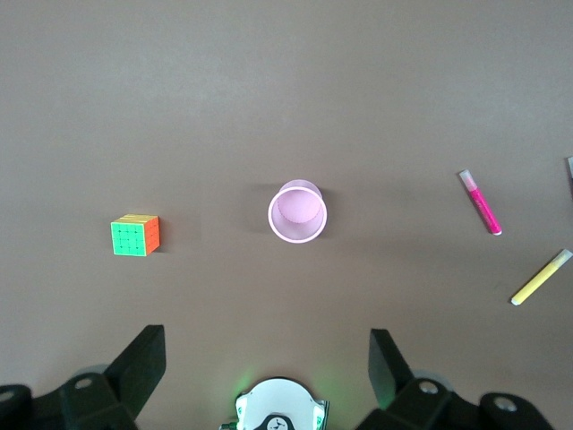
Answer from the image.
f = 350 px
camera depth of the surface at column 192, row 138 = 0.61 metres
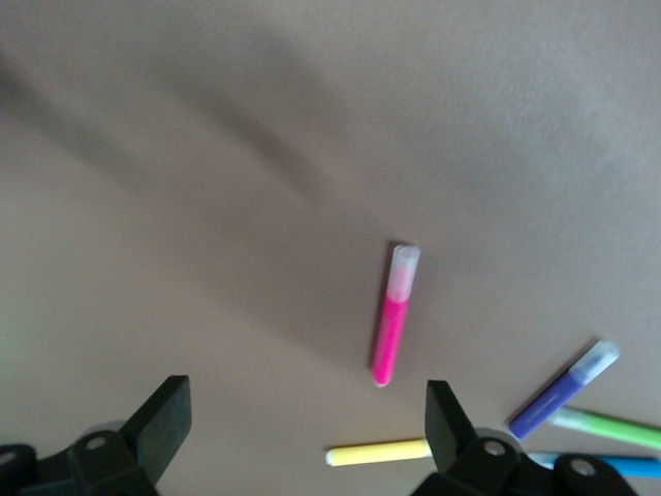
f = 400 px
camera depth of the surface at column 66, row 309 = 0.29 metres
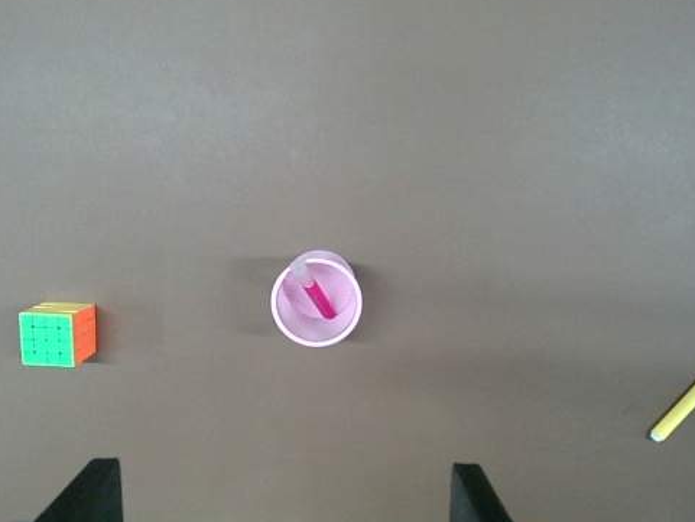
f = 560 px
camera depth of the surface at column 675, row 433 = 0.67 metres
